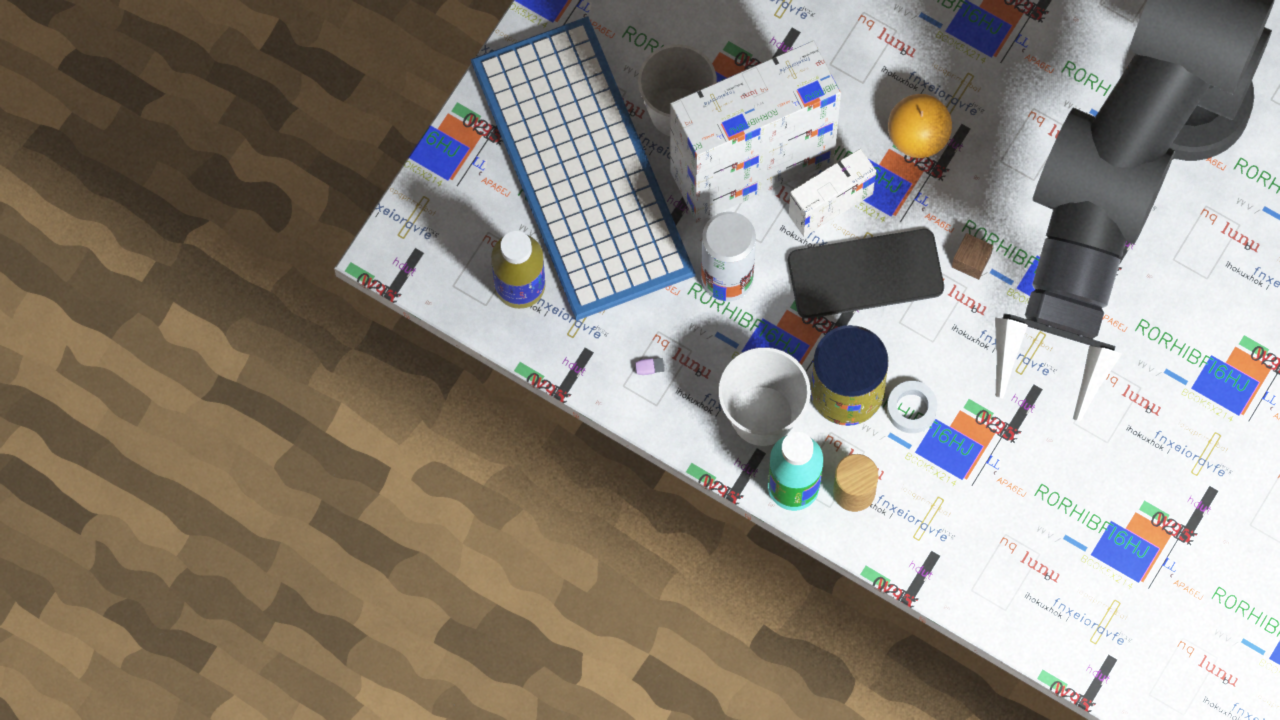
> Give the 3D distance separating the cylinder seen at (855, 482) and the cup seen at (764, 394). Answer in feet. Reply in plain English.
That's roughly 0.5 feet.
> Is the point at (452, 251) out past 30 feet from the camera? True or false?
False
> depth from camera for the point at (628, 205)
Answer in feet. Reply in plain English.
The camera is 15.1 feet from the point at (628, 205).
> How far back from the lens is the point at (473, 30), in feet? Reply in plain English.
I'd estimate 18.5 feet.
